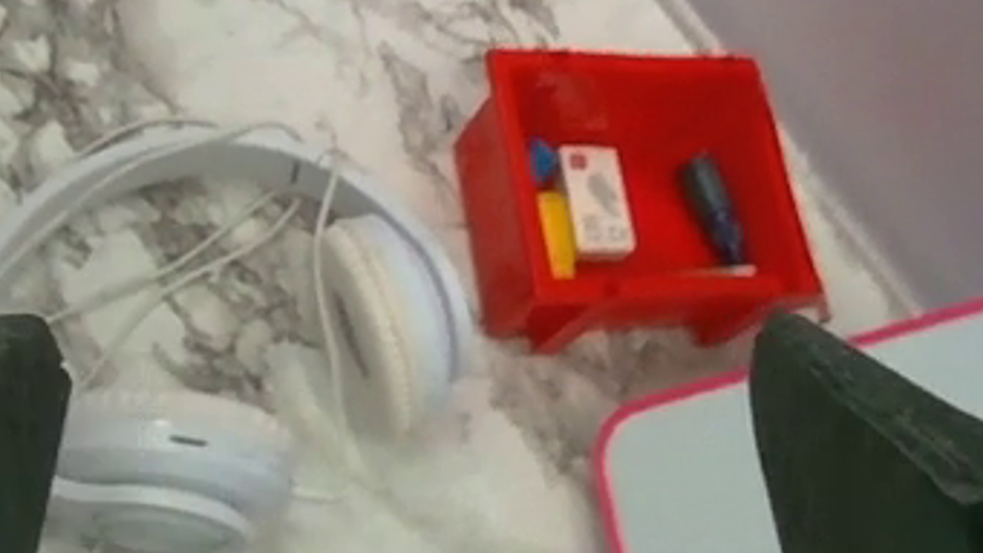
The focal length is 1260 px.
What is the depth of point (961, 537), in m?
0.08
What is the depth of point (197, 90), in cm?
58.7
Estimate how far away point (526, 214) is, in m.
0.53
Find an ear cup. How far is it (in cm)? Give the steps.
Position in the image: (381, 298)
Edges: (362, 216), (405, 431)
Apparent size = sqrt((405 - 362)**2 + (431 - 216)**2) = 219 px
Physical size ~ 8.7 cm
Distance = focal length * physical size / apparent size = 1260 * 8.7 / 219 = 50.1 cm
